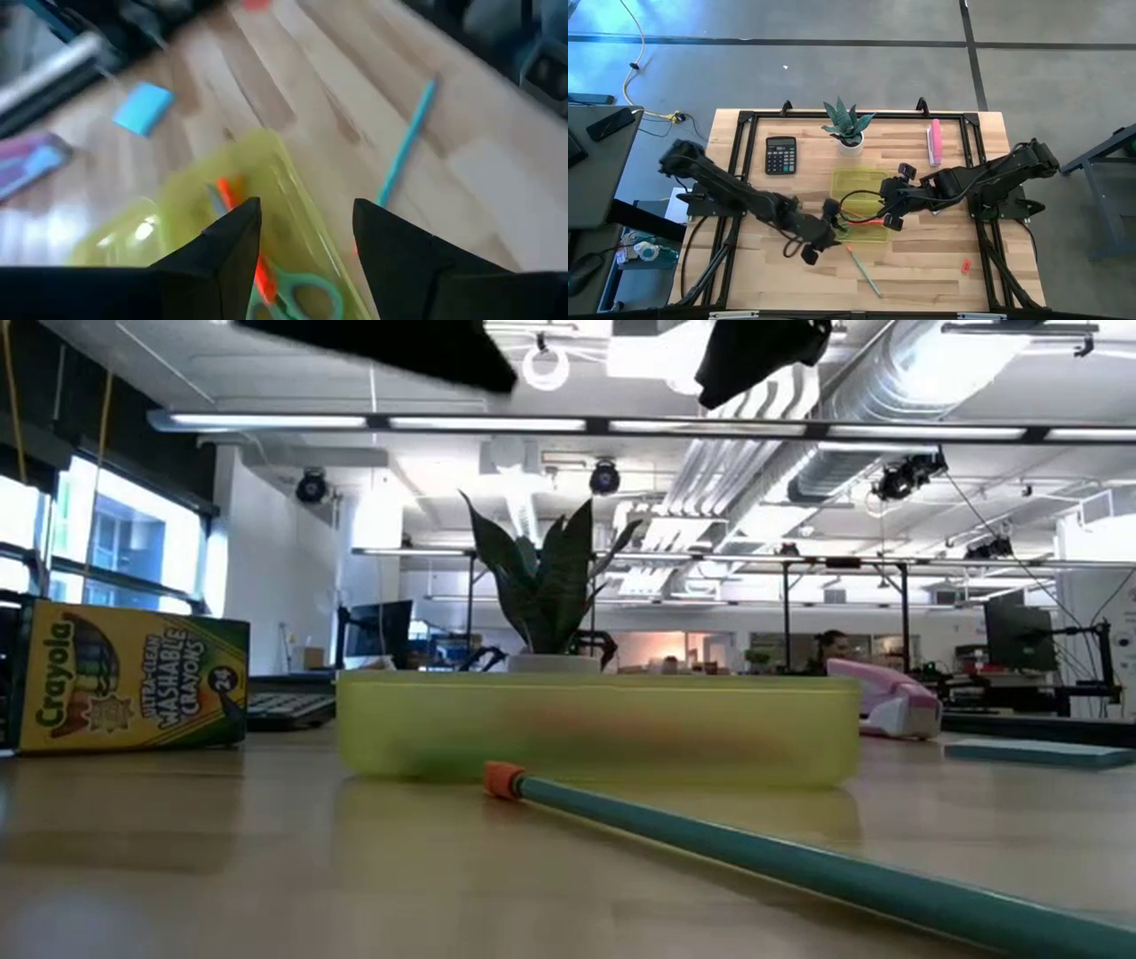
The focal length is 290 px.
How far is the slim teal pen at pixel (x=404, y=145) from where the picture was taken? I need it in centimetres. I'd estimate 26.6 cm.
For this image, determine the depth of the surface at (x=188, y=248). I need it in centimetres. Around 6.6 cm.
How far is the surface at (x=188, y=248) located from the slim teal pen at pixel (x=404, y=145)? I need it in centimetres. About 24.2 cm, straight-line.
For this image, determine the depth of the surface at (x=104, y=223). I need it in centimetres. Roughly 34.7 cm.
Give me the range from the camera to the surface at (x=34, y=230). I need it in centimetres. The surface at (x=34, y=230) sits about 38.2 cm away.
